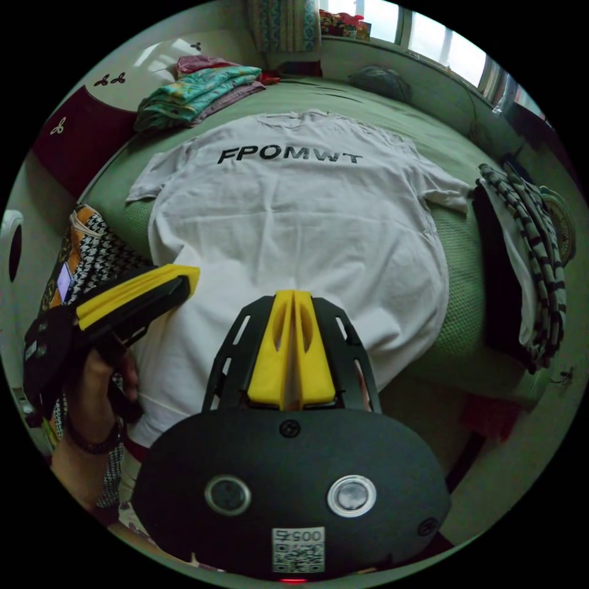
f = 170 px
1. which is nearer, pixel (275, 145) or pixel (342, 272)
Reply in plain English.
Of pixel (275, 145) and pixel (342, 272), the camera is closer to pixel (342, 272).
2. In three-dimensional space, how far apart are pixel (332, 224) and pixel (342, 272)? Use millimetres. Reply in plain English.
Going straight from pixel (332, 224) to pixel (342, 272) covers 67 mm.
3. Is pixel (361, 188) out past 100 mm from the camera? True or false?
True.
4. Tell me the distance between the camera and pixel (332, 224). Use millimetres. Reply in plain English.
Pixel (332, 224) is at a depth of 207 mm.
5. Checking: how far is pixel (399, 335) from my camera right now? Use millimetres. Reply in plain English.
The distance between the camera and pixel (399, 335) comes out to 172 mm.
6. Which is nearer in depth, pixel (435, 331) or pixel (339, 371)? Reply in plain English.
Looking at pixel (435, 331) and pixel (339, 371), what sits nearer the lens is pixel (339, 371).
7. I'd like to know the distance between pixel (435, 331) and pixel (339, 371). Use millimetres. Reply in plain English.
distance from pixel (435, 331) to pixel (339, 371) is roughly 194 mm
